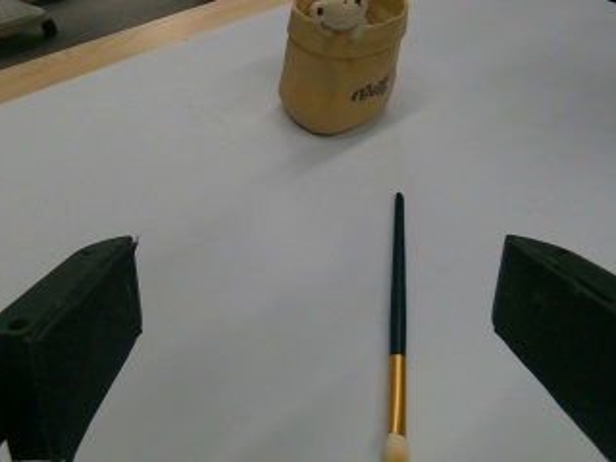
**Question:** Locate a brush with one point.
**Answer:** (395, 318)

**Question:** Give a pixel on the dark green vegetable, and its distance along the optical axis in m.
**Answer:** Not in view.

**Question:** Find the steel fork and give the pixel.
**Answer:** Not found.

